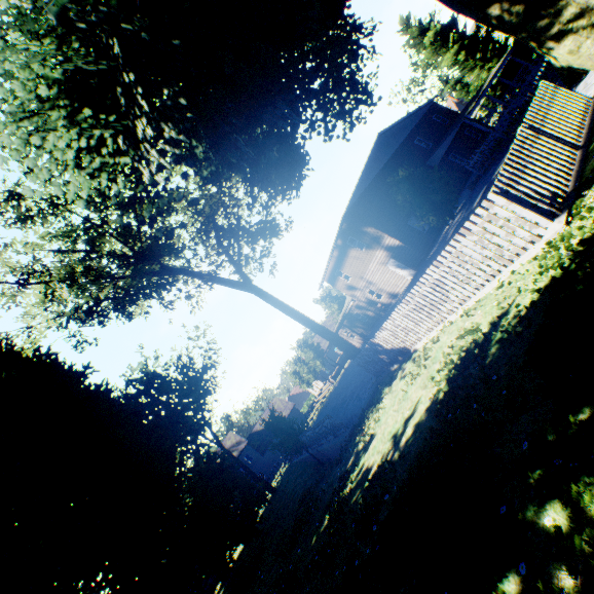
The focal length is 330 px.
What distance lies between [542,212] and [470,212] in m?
12.4

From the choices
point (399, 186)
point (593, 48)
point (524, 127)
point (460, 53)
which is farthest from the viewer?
point (460, 53)

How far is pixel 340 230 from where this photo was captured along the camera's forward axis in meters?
27.0

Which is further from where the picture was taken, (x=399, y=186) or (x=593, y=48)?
(x=399, y=186)

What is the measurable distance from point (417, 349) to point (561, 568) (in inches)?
332

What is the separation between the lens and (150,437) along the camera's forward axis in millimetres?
24946

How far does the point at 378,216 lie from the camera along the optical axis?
2570cm

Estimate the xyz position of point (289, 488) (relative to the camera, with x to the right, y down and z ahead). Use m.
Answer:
(-0.58, 15.33, 26.82)

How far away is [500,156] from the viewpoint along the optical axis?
699 inches

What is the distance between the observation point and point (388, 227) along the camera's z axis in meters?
25.2

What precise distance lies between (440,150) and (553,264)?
27198mm

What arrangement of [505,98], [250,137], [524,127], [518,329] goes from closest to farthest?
[518,329], [524,127], [250,137], [505,98]

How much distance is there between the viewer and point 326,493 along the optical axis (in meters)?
11.2

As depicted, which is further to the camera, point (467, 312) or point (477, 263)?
point (467, 312)

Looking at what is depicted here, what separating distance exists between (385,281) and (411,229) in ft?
17.3

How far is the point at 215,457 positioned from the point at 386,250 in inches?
824

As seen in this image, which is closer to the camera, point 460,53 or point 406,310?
point 406,310

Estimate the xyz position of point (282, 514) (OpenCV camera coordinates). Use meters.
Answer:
(-1.02, 15.35, 23.73)

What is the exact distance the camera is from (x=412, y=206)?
875 inches

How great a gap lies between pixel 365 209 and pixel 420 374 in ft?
64.5

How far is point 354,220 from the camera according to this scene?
25598mm

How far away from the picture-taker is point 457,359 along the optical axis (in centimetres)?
664

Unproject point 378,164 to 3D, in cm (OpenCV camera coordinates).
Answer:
(726, -1169, 2866)
